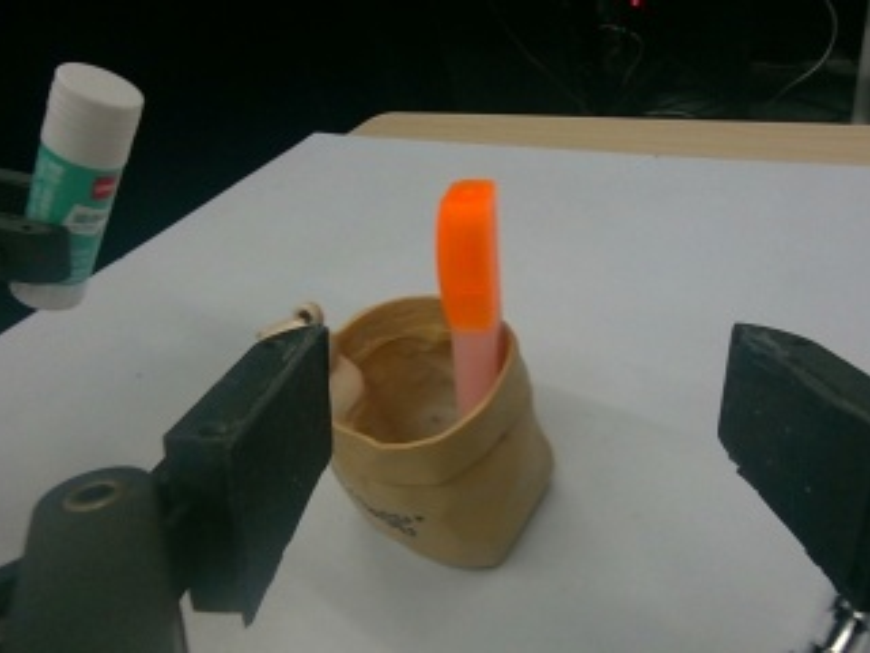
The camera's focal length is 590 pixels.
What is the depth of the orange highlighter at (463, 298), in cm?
17.6
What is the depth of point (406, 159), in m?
0.528
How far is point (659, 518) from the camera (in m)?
0.213
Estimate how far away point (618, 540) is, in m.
0.210
